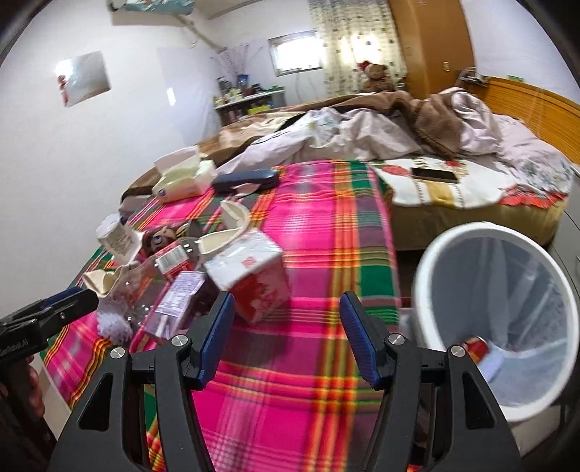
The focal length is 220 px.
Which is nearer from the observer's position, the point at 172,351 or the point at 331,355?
the point at 172,351

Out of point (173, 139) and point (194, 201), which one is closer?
point (194, 201)

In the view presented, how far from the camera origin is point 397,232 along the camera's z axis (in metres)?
0.545

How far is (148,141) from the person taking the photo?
1389 mm

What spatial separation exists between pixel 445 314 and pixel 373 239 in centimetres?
14.2

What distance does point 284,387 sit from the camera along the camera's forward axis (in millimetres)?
140

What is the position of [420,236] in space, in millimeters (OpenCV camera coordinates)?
(371, -13, 529)

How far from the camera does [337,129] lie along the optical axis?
669 millimetres

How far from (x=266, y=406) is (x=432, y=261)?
19.8 centimetres

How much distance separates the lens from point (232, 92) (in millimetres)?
2128

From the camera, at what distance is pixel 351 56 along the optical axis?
1728 millimetres

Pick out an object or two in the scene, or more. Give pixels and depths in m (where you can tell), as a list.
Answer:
- phone [433,175]: 0.547 m
- dark blue case [247,180]: 0.396 m
- red can [479,345]
- red-and-white carton [254,276]: 0.152 m
- white bin [453,240]: 0.204 m
- tissue pack [178,178]: 0.445 m

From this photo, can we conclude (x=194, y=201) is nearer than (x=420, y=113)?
Yes

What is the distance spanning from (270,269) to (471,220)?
0.592 metres

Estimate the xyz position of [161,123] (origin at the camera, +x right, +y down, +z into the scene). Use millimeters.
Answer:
(-1026, -982, 1483)

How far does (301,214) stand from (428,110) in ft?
2.555

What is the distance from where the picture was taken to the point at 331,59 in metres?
1.803

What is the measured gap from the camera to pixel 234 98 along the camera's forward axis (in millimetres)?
2130
